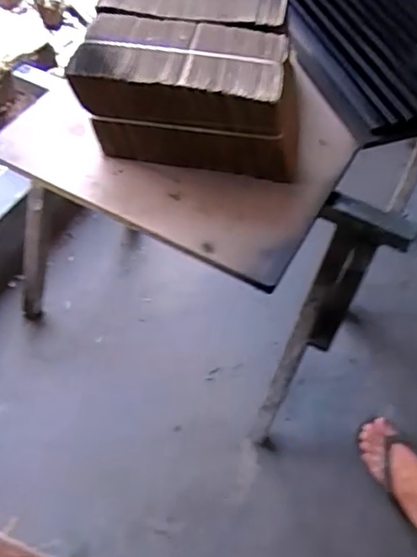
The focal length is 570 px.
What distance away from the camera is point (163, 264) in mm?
1500

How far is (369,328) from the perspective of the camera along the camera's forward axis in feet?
4.60

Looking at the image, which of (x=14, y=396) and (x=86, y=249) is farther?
(x=86, y=249)

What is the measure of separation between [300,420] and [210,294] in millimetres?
383

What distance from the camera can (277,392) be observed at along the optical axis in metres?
1.19

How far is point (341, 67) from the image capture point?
42.32 inches

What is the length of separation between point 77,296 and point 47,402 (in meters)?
0.28

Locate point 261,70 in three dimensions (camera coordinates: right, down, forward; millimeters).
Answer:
(79, -312, 851)

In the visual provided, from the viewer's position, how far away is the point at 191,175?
36.23 inches

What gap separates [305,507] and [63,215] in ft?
3.13

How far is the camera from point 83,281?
149.5 cm

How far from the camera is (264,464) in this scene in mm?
1239

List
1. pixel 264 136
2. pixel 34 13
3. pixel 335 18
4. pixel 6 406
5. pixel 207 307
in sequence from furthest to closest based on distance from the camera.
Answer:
pixel 34 13, pixel 207 307, pixel 6 406, pixel 335 18, pixel 264 136

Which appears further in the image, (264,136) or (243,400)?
(243,400)

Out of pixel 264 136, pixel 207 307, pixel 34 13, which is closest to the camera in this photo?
pixel 264 136

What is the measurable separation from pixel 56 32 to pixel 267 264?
1.76 metres

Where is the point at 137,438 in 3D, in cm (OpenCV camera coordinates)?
(-15.9, 35.7, 127.7)

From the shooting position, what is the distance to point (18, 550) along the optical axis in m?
0.37

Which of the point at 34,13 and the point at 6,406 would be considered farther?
the point at 34,13

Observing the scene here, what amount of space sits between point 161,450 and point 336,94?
0.83 metres

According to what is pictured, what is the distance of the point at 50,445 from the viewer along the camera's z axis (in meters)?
1.27

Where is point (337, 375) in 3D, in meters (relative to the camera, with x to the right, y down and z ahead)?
(0.307, 0.230, 1.372)

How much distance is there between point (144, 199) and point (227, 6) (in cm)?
33.5
